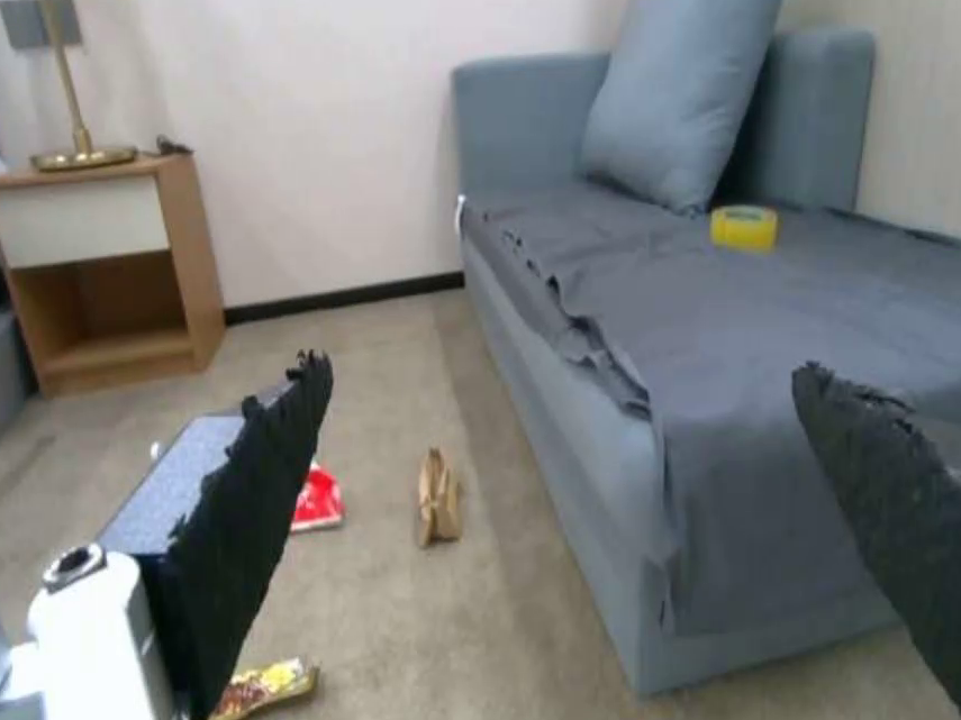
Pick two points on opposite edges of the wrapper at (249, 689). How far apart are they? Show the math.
True size: about 5.4 cm
Endpoints: (243, 673), (258, 712)
Size in pixels = sqrt((258 - 243)^2 + (712 - 673)^2) = 42 px
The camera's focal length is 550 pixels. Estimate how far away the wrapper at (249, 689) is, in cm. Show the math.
Distance from the camera = focal length * true size / size in pixels = 550 * 5.4 / 42 = 70.7 cm
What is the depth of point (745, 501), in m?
0.555
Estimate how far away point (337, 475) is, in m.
1.130
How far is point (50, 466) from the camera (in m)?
1.208
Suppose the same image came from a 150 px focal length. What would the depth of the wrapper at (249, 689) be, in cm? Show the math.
Distance from the camera = focal length * true size / size in pixels = 150 * 5.4 / 42 = 19.3 cm
